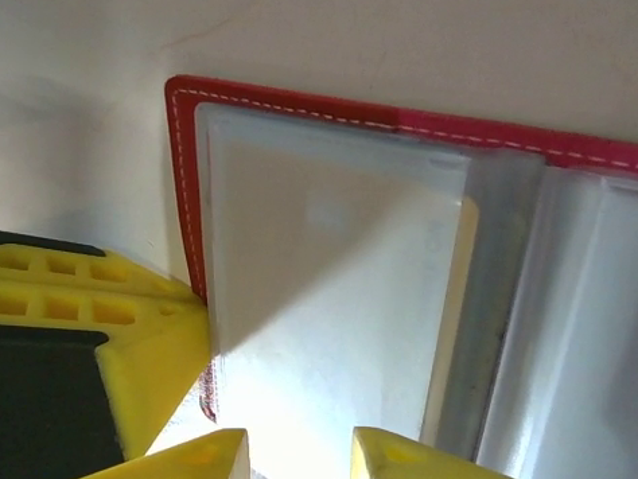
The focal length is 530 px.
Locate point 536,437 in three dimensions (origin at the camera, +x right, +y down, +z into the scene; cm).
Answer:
(3.9, 3.6, 9.4)

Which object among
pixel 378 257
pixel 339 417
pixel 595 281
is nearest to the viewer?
pixel 595 281

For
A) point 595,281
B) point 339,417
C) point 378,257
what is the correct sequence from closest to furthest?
point 595,281 → point 378,257 → point 339,417

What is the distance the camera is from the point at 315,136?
10.3cm

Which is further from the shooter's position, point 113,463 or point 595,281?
point 113,463

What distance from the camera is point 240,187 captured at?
0.120 meters

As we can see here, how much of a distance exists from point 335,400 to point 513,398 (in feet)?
0.141

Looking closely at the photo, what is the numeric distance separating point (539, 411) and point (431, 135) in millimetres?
51

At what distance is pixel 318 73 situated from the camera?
0.337ft

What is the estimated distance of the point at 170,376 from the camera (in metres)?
0.128

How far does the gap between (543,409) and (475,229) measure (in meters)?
0.034

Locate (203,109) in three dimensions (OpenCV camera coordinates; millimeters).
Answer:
(-26, -30, 121)

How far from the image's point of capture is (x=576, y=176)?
0.264ft

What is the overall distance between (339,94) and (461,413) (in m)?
0.064

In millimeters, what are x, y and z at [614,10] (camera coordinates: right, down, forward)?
(39, -30, 72)

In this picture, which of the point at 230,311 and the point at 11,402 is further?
the point at 230,311

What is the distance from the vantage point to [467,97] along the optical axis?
0.087m

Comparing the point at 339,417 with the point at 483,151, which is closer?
the point at 483,151

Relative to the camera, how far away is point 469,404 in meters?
0.098

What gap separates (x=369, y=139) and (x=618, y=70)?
3.9cm

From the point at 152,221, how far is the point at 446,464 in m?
0.109

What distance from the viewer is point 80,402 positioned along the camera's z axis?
0.364 feet

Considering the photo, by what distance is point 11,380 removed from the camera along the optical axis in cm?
10.4
